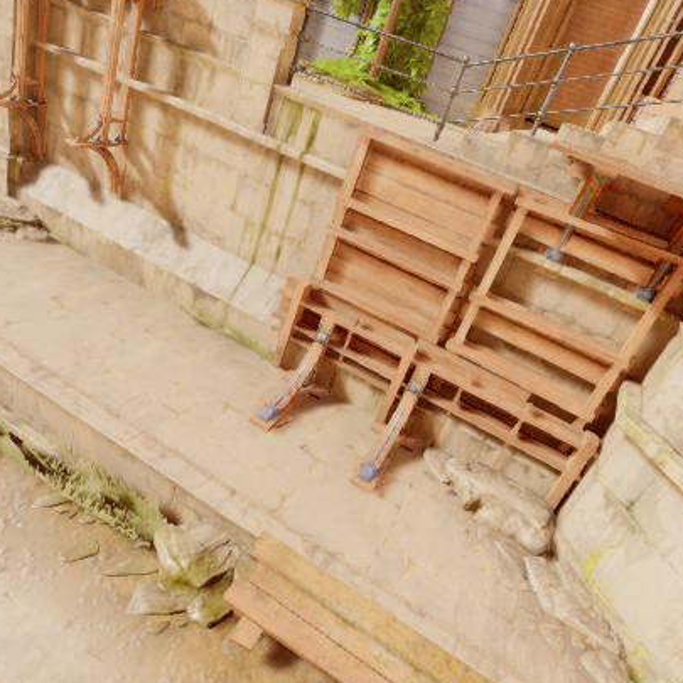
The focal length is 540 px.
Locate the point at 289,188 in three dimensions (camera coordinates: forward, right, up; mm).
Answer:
(7345, -731, 2138)

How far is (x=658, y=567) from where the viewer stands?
5239 millimetres

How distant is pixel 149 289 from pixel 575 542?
22.3ft

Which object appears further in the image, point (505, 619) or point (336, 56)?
point (336, 56)

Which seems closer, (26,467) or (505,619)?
(505,619)

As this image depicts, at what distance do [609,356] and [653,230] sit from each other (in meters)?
1.46

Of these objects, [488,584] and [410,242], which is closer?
[488,584]

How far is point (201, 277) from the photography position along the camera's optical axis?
8.08m

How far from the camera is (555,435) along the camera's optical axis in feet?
21.5

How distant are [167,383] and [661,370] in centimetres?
563

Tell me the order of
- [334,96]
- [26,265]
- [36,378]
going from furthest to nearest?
[334,96] > [26,265] > [36,378]

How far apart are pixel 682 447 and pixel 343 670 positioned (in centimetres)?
363

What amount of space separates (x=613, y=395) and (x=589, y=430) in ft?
1.85

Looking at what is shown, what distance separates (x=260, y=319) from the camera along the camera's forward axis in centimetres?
781

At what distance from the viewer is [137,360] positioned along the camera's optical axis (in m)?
6.95

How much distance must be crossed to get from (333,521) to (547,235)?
3.96 metres

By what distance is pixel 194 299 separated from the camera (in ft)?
26.7

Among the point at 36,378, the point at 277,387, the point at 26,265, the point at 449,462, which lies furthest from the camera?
the point at 26,265

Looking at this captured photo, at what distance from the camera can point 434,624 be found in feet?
16.8

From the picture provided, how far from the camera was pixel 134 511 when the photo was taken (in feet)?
19.1

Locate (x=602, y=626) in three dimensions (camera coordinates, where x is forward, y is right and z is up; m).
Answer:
(5.59, 2.59, -2.82)

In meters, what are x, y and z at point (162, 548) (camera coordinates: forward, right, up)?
(5.41, -1.77, -2.03)

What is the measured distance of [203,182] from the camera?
787 cm
